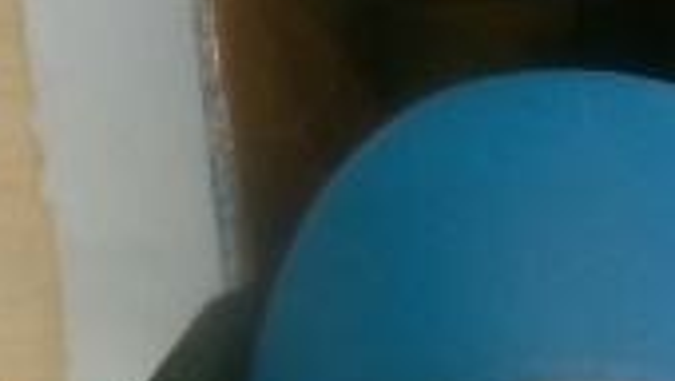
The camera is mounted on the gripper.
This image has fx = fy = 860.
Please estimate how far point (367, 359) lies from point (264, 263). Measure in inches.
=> Approximately 3.6 in.
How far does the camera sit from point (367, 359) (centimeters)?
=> The camera is 7.4 cm from point (367, 359).
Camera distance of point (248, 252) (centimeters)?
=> 15.7 cm or so.
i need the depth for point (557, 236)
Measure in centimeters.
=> Around 7.3 cm.
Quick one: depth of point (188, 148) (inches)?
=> I'd estimate 13.0 in.
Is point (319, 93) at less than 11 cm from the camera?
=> no
